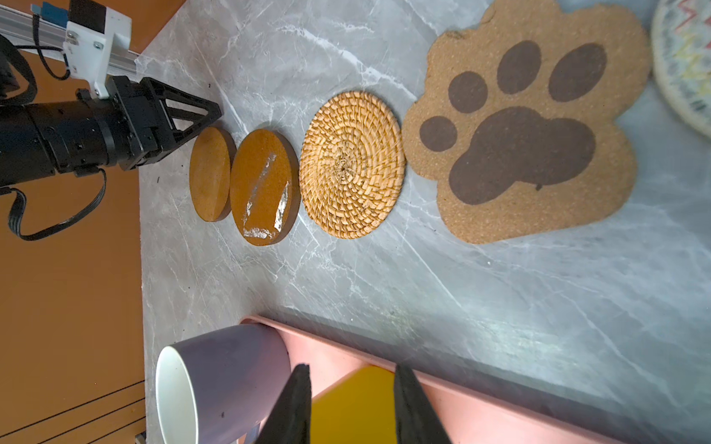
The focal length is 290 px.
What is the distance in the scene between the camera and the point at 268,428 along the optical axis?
0.227ft

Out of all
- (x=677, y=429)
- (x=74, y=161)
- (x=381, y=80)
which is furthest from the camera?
(x=74, y=161)

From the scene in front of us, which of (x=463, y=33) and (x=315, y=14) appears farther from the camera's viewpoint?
(x=315, y=14)

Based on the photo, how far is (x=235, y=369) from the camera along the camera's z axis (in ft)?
0.777

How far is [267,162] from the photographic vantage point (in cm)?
27.6

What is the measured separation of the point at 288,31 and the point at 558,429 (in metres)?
0.334

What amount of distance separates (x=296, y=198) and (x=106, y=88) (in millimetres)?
204

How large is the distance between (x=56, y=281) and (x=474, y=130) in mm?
706

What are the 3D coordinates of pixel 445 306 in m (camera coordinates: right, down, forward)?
(0.057, 0.050, 0.182)

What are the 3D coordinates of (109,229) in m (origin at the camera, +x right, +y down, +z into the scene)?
(-0.476, 0.013, 0.558)

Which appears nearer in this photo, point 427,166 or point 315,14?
point 427,166

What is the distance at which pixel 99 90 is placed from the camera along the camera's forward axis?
270 millimetres

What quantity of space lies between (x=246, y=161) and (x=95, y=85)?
5.91 inches

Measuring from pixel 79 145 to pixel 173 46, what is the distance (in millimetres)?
271

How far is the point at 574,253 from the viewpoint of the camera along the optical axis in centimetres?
14.0

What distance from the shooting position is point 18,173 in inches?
9.04

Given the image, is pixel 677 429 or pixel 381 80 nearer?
pixel 677 429

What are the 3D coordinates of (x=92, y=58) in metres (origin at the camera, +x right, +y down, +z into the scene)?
(-0.251, -0.147, 0.272)

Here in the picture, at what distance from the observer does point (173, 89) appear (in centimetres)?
29.6

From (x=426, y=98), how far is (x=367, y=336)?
16.5 centimetres

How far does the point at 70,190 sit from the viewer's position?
0.517 m

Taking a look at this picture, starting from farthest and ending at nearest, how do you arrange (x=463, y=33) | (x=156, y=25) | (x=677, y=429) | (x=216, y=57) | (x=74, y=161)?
(x=156, y=25) > (x=216, y=57) > (x=74, y=161) > (x=463, y=33) > (x=677, y=429)

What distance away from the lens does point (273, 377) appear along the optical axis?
0.849ft
